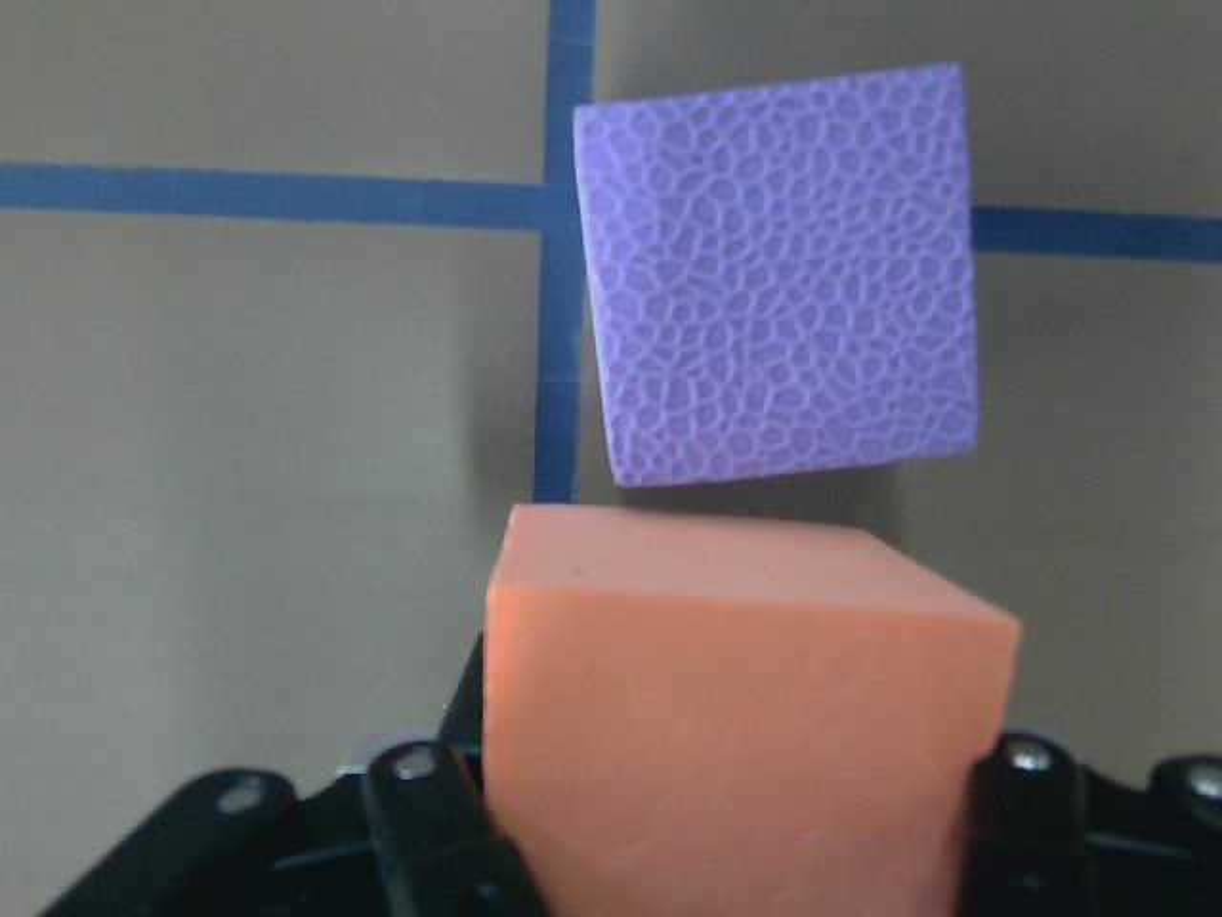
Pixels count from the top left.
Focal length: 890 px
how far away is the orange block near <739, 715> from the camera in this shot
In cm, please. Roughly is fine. Approximately 11 centimeters.
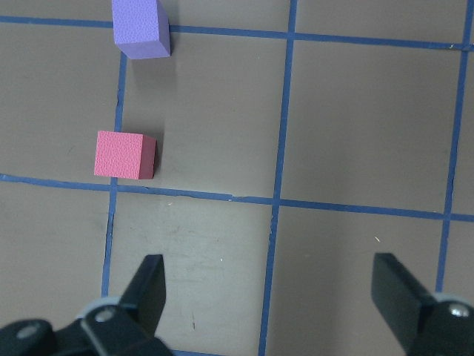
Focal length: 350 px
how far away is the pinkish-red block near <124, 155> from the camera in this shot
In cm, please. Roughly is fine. Approximately 45 centimeters.
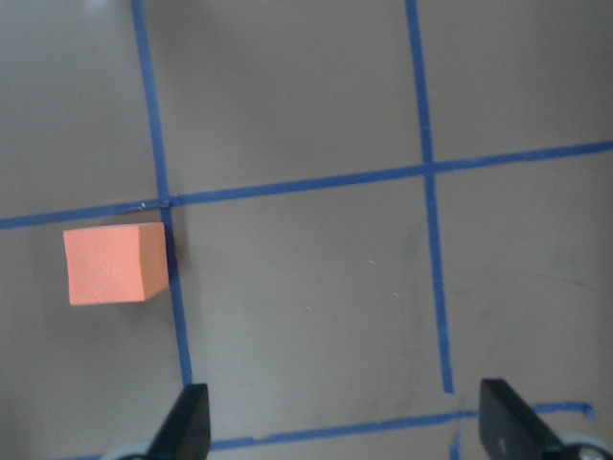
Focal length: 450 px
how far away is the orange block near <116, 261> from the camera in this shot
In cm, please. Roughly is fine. Approximately 35 centimeters.
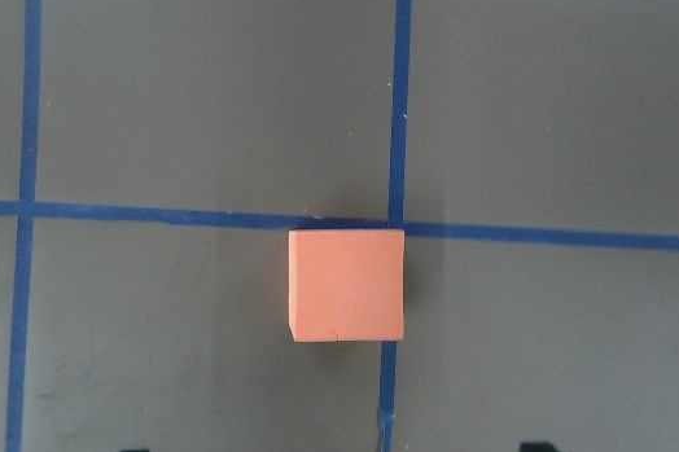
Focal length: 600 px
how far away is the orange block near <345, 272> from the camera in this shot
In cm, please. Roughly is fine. Approximately 33 centimeters.
